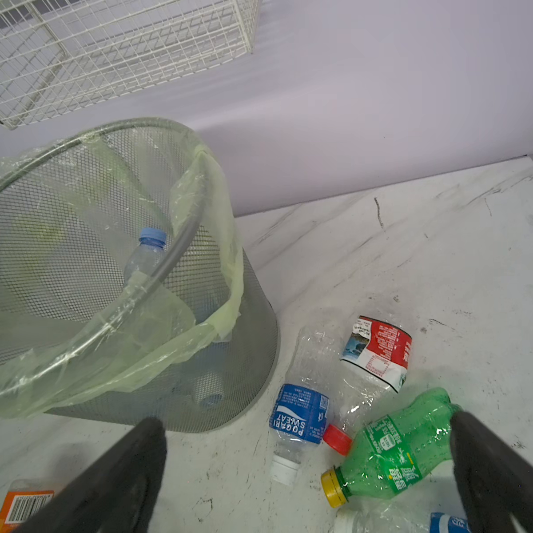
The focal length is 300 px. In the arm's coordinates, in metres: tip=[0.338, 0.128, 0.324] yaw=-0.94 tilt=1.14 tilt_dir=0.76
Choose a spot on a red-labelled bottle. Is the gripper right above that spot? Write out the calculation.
Red-labelled bottle: at (380, 351)
Spot straight below the gripper: (371, 483)
Offset right in the picture ≈ 0.026 m
Offset up in the picture ≈ 0.126 m
Picture right, in the arm's axes = (cos(yaw), sin(yaw)) = (cos(-0.94), sin(-0.94)) = (0.590, -0.808)
Picture up, in the arm's axes = (-sin(yaw), cos(yaw)) = (0.808, 0.590)
Move = offset right × picture right + offset up × picture up = 0.026 × (0.590, -0.808) + 0.126 × (0.808, 0.590) = (0.117, 0.053) m
Goal = tip + move = (0.338, 0.128) + (0.117, 0.053) = (0.455, 0.181) m
Distance to move = √(0.117² + 0.053²) = 0.128 m
Lined up (within 0.02 m)? 0.128 ≥ 0.02, so no
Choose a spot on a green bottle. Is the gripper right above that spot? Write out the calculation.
Green bottle: at (393, 447)
Spot straight below the gripper: (371, 483)
Offset right in the picture ≈ 0.027 m
Offset up in the picture ≈ 0.026 m
Picture right, in the arm's axes = (cos(yaw), sin(yaw)) = (cos(-0.94), sin(-0.94)) = (0.590, -0.808)
Picture up, in the arm's axes = (-sin(yaw), cos(yaw)) = (0.808, 0.590)
Move = offset right × picture right + offset up × picture up = 0.027 × (0.590, -0.808) + 0.026 × (0.808, 0.590) = (0.037, -0.006) m
Goal = tip + move = (0.338, 0.128) + (0.037, -0.006) = (0.375, 0.122) m
Distance to move = √(0.037² + (-0.006)²) = 0.037 m
Lined up (within 0.02 m)? 0.037 ≥ 0.02, so no
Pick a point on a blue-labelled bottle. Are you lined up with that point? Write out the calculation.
Blue-labelled bottle: at (299, 415)
Spot straight below the gripper: (371, 483)
Offset right in the picture ≈ -0.070 m
Offset up in the picture ≈ 0.057 m
Picture right, in the arm's axes = (cos(yaw), sin(yaw)) = (cos(-0.94), sin(-0.94)) = (0.590, -0.808)
Picture up, in the arm's axes = (-sin(yaw), cos(yaw)) = (0.808, 0.590)
Move = offset right × picture right + offset up × picture up = -0.070 × (0.590, -0.808) + 0.057 × (0.808, 0.590) = (0.005, 0.090) m
Goal = tip + move = (0.338, 0.128) + (0.005, 0.090) = (0.343, 0.218) m
Distance to move = √(0.005² + 0.090²) = 0.090 m
Lined up (within 0.02 m)? 0.090 ≥ 0.02, so no
